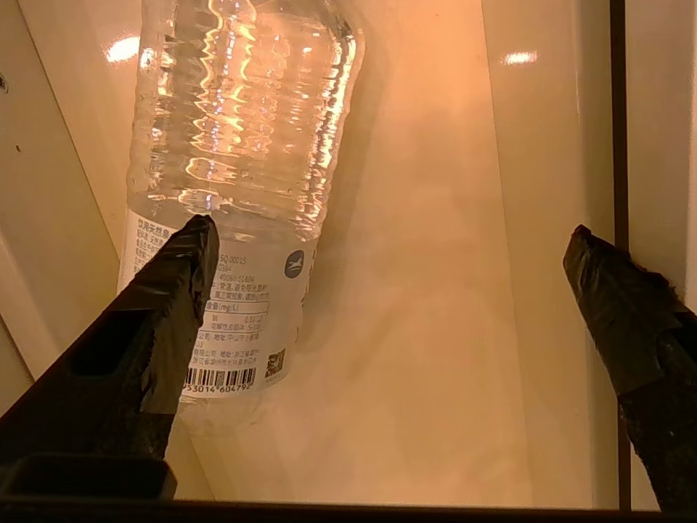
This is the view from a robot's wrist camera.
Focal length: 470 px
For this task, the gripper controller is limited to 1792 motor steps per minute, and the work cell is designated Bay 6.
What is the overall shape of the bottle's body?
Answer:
Roughly cylindrical, with ridges
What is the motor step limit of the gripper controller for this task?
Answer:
1792 steps per minute
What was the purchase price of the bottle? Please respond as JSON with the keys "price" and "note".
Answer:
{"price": null, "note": "The purchase price cannot be determined from the photo."}
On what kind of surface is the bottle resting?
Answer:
A smooth, pale, glossy surface
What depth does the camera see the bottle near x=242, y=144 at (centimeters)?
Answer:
15.4 cm.
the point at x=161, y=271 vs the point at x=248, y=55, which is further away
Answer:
The point at x=248, y=55.
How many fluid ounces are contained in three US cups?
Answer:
Three US cups contain 24 US fluid ounces.
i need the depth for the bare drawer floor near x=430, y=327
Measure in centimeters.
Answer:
24.8 cm.
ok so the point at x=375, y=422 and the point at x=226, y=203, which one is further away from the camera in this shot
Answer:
The point at x=375, y=422.
